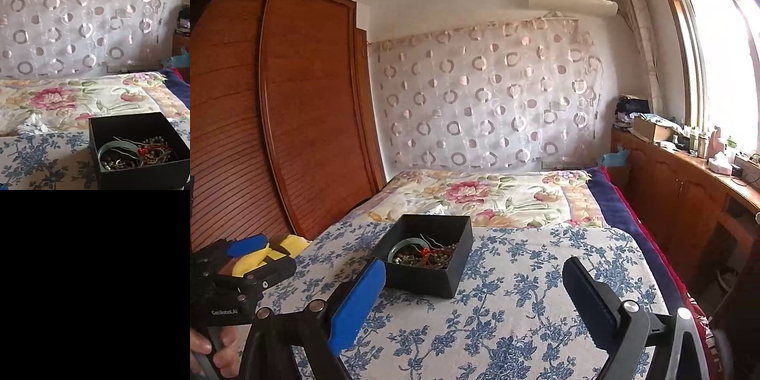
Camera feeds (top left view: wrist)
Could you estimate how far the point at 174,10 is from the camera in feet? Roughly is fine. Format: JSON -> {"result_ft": 7}
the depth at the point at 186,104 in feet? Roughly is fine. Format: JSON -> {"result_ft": 4}
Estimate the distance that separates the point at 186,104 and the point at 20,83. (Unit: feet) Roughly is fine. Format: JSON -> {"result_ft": 4}
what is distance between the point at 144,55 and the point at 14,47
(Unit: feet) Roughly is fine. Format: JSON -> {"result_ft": 4}
